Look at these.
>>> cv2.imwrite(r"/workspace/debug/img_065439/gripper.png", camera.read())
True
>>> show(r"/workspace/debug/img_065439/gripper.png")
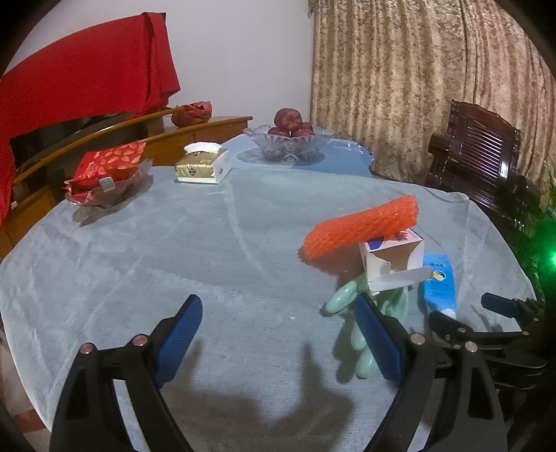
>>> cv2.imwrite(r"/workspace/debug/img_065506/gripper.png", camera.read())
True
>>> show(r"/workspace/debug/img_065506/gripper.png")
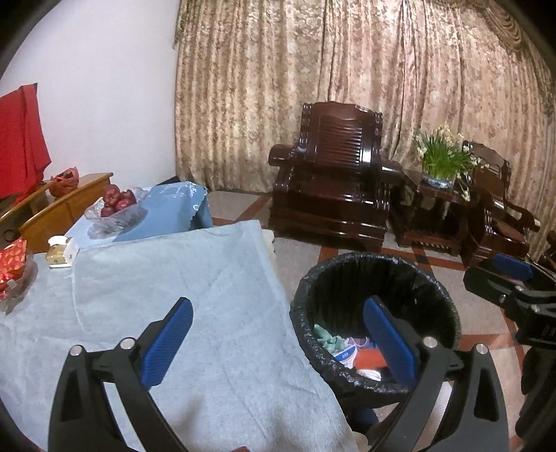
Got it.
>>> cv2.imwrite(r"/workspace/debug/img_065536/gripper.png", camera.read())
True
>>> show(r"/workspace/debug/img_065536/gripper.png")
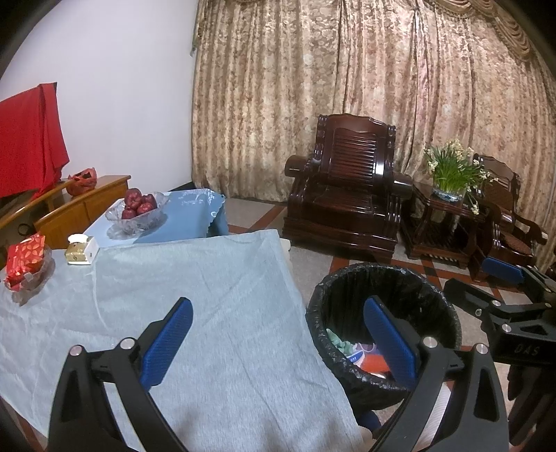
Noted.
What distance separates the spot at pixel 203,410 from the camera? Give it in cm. 21.4
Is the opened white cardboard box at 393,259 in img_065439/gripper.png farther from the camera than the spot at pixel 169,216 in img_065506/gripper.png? no
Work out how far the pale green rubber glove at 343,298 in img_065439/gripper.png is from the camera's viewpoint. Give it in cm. 18.0
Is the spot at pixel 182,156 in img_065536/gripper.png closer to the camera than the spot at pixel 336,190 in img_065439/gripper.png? no
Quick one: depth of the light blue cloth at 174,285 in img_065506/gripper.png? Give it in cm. 39.9
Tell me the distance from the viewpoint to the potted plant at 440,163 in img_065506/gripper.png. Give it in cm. 110.7
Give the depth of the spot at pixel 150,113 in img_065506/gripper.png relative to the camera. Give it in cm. 167.3
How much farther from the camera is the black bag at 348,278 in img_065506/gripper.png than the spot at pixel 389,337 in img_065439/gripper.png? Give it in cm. 39.1
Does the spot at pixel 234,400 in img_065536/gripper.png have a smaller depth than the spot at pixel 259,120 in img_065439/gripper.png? yes
